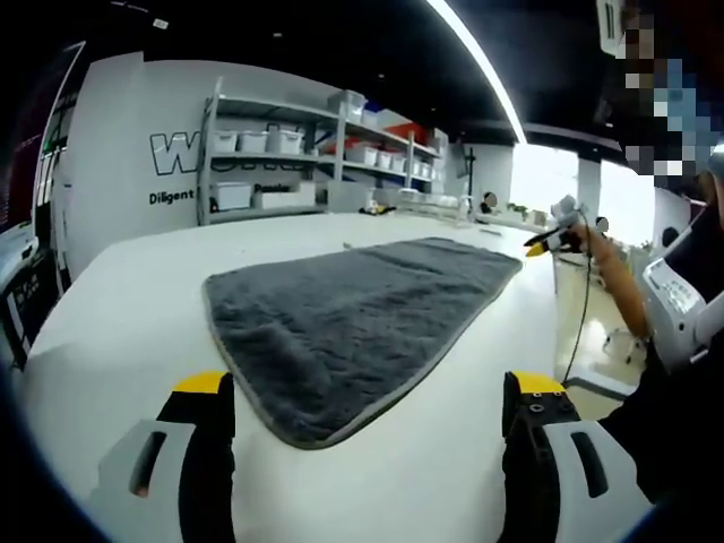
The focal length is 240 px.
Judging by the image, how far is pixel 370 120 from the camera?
9.380 ft

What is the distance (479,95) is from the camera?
10.178ft

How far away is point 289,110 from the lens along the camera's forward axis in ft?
6.83

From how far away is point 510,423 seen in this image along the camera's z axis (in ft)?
0.23

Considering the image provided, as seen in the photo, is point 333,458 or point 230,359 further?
point 230,359

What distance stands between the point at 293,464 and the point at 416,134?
5.57 metres

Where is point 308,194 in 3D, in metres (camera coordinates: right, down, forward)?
(-0.691, -0.894, 2.671)

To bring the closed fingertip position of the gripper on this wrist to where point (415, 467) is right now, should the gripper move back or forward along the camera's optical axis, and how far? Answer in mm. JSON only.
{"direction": "back", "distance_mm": 22}

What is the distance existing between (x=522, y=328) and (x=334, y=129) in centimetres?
348.5

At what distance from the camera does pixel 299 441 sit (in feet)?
0.37

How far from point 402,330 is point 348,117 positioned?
307.4 cm

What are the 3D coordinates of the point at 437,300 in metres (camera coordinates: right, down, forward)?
(0.095, 0.041, 0.316)

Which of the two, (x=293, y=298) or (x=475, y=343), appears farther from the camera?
(x=293, y=298)

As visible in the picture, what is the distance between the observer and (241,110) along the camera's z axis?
6.115 feet

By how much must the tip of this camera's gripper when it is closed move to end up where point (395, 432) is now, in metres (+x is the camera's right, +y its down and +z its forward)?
(0.021, 0.054, 0.004)

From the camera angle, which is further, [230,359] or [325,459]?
[230,359]

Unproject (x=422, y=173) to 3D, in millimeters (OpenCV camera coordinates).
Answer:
(1016, -1769, 4085)

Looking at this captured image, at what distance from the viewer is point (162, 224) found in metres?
1.78

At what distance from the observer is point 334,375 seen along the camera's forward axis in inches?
6.78

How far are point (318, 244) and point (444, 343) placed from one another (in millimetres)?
445

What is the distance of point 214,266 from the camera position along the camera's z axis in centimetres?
40.0

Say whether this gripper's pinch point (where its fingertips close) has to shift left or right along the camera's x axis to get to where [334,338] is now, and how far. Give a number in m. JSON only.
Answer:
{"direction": "left", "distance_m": 0.028}

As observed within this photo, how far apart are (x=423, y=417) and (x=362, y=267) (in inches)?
12.16

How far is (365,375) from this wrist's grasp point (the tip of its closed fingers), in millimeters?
61

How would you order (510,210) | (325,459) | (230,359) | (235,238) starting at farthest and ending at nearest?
(510,210), (235,238), (230,359), (325,459)

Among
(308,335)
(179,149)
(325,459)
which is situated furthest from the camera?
(179,149)

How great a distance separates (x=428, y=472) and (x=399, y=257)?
0.43m
